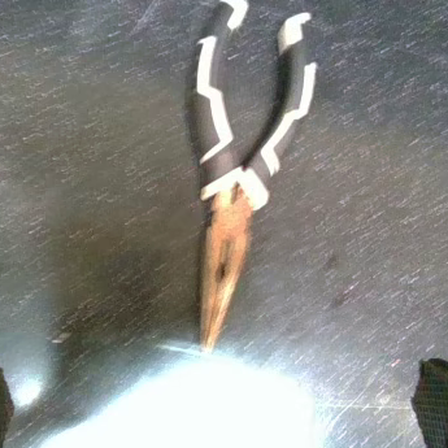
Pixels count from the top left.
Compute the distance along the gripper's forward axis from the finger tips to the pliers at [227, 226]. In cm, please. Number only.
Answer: 10.3
